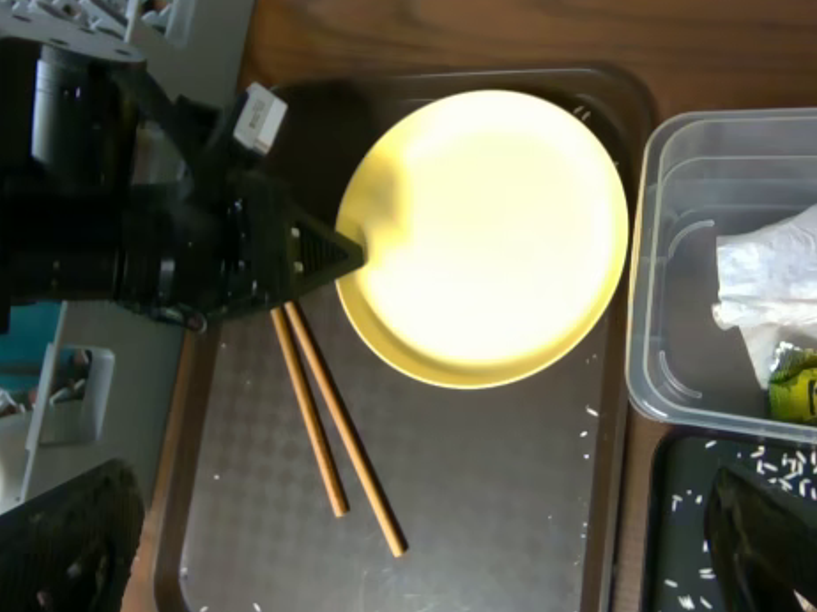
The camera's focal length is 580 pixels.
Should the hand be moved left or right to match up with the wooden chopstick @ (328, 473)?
Going by the photo, left.
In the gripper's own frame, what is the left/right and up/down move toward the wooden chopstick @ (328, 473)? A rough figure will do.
Shift 6 cm left and 19 cm down.
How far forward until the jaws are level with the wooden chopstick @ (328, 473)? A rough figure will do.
Estimated 22 cm.
